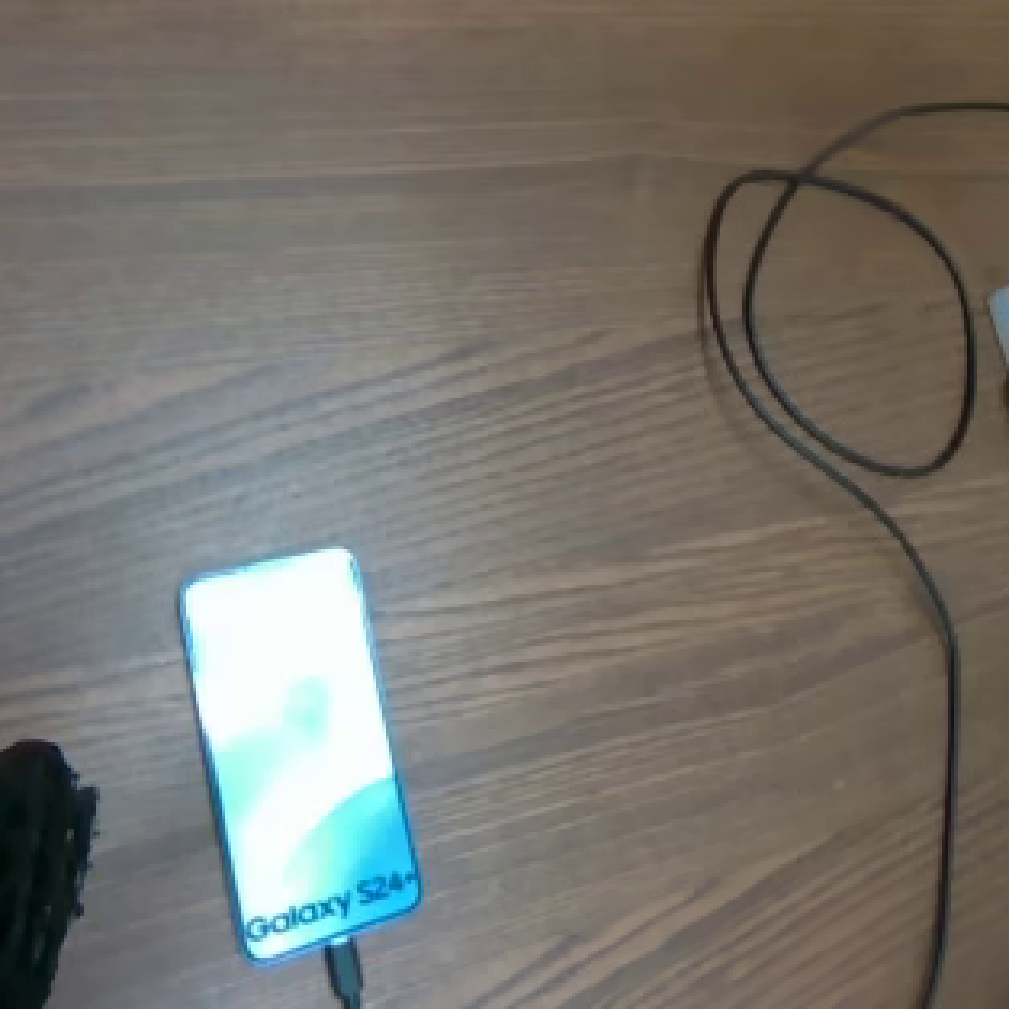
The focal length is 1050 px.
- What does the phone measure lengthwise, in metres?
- about 0.160 m
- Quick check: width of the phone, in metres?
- about 0.073 m
